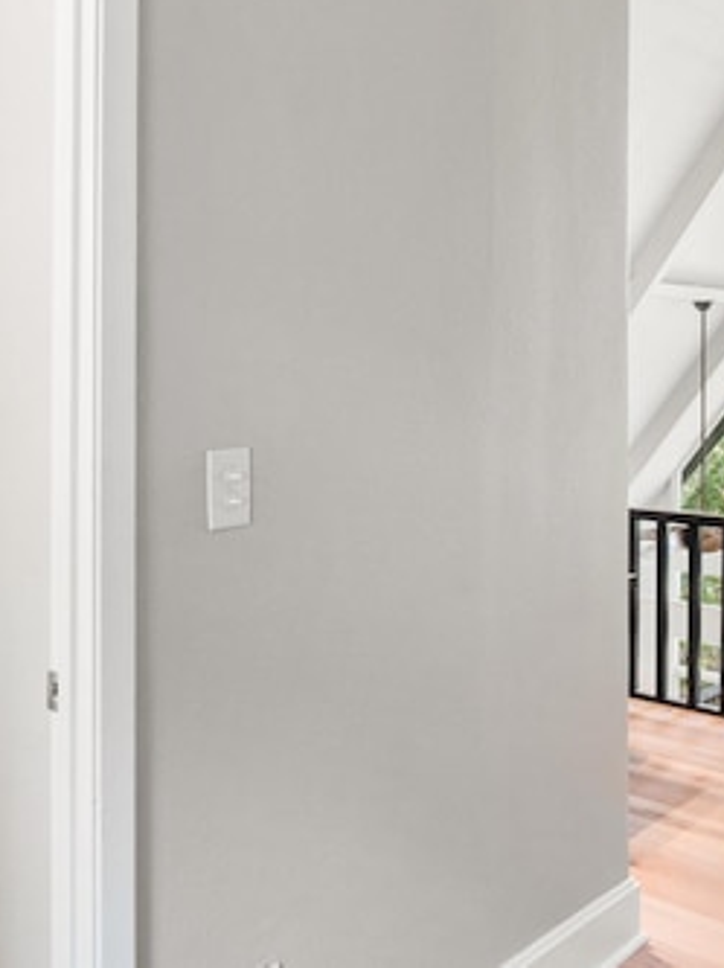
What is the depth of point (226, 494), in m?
1.691
